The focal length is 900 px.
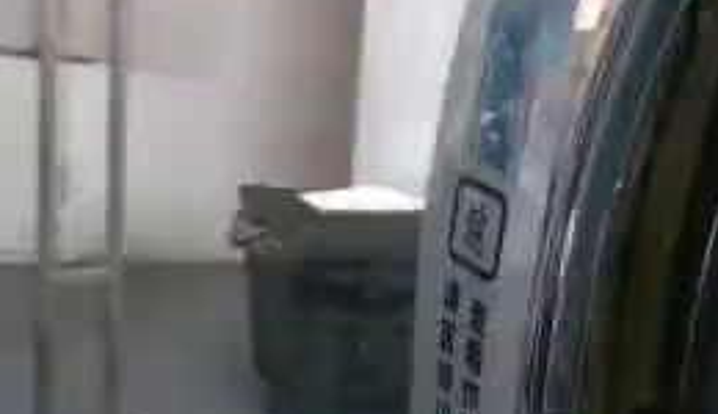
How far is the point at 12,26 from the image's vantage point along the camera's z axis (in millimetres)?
1278

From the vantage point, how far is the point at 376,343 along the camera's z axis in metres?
1.615

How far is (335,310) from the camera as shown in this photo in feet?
5.022

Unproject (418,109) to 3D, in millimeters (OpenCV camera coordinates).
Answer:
(114, -193, 1802)

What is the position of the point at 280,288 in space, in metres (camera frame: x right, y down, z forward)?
(-0.139, 0.141, 1.554)

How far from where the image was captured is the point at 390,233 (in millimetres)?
1574

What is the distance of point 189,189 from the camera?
10.100 feet

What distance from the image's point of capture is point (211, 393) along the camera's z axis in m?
1.871

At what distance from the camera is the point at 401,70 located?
1.843 metres

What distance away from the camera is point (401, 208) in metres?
1.636

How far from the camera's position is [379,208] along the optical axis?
5.293 feet
